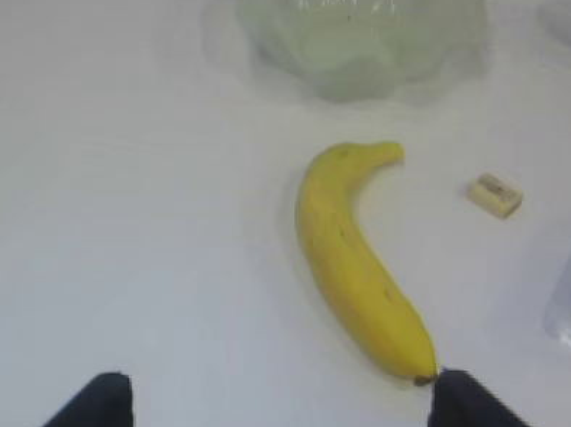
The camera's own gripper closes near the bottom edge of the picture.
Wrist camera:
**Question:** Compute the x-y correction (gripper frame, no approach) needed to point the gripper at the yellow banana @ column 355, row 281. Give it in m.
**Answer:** 0.047 to the right, then 0.098 down

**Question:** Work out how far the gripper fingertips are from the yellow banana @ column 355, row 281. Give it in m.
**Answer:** 0.292

